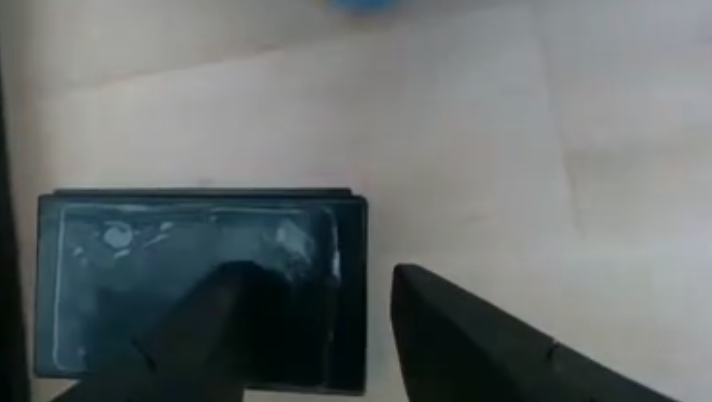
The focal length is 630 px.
Now find how far point <589, 128> is from the dark grey block at <118, 277>. Tell me briefly.
0.084 m
What's the depth to point <296, 143>? Tell me briefly.
0.113 m.
The dark grey block at <118, 277> — depth? Answer in a sentence.
I'd say 0.102 m.
distance from camera to point <300, 132>? Answer in a sentence.
It's about 0.113 m away.
Point <711, 29> — depth? Tell me briefly.
0.112 m, roughly.
Need depth of point <43, 87> from the camera. Tell me briefly.
Roughly 0.113 m.
